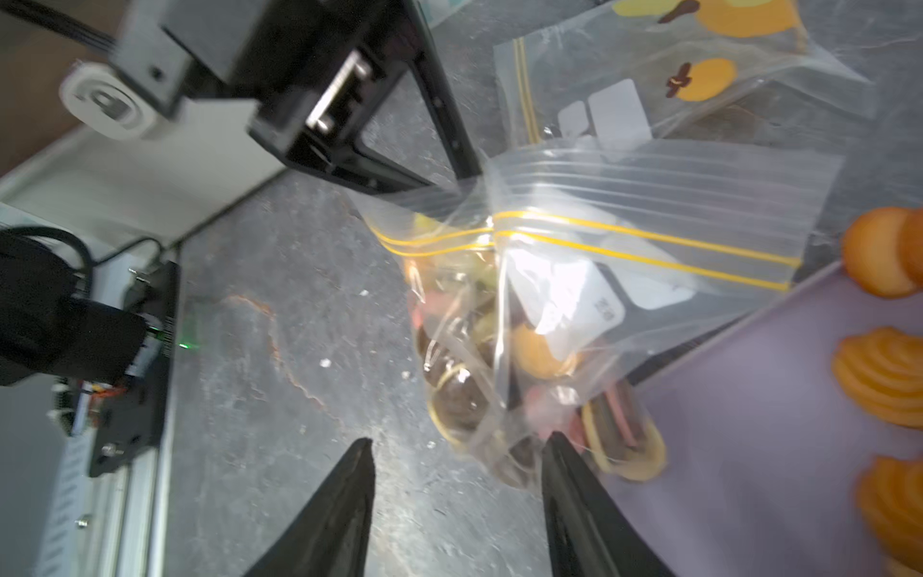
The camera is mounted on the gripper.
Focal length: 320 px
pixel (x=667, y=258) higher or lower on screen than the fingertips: Higher.
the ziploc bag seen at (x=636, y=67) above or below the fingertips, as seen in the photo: Above.
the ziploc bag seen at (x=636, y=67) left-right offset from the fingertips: 124 mm right.
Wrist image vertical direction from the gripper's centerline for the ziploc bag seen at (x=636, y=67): Up.
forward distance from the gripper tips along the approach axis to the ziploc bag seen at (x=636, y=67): 198 mm.
